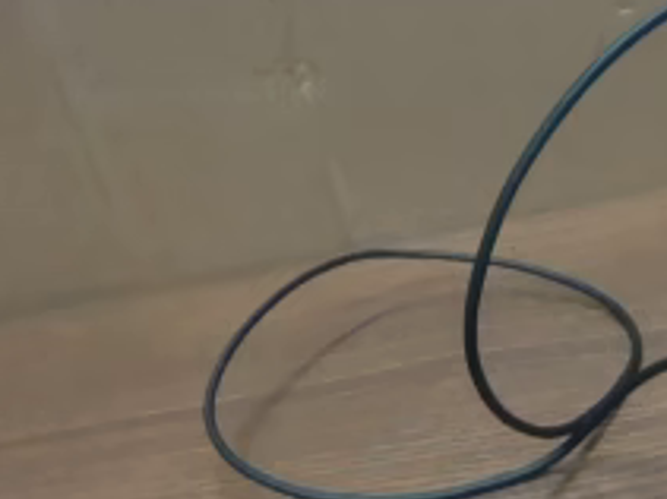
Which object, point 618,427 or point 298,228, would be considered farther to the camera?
point 298,228

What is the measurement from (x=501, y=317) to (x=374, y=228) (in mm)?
153

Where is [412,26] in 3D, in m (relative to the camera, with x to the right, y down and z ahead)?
(0.047, -0.129, 0.594)

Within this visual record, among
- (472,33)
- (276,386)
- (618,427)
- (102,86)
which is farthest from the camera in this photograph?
(102,86)

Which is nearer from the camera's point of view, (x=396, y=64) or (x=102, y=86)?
(x=396, y=64)

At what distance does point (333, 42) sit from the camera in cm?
60.8

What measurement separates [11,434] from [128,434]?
82 mm

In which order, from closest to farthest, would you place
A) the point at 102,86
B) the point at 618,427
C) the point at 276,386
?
the point at 618,427 → the point at 276,386 → the point at 102,86

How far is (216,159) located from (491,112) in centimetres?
17.6

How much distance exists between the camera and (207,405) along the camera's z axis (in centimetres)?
51.0

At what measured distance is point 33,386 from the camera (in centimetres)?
62.2

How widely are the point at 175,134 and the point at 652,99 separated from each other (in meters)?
0.29

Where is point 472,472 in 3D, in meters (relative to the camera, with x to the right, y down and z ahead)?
(0.057, 0.091, 0.415)

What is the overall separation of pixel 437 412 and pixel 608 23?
252 mm

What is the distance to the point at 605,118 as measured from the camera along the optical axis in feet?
1.94

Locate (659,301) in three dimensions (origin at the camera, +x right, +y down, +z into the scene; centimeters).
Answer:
(15.9, 2.5, 48.5)

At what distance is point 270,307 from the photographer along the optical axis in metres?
0.62

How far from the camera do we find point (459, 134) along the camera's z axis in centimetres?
61.5

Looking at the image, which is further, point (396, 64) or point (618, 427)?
point (396, 64)

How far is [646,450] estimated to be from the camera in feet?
1.28

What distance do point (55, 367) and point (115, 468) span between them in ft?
0.49

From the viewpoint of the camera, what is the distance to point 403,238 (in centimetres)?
65.3

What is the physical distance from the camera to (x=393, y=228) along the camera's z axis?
65.1 centimetres
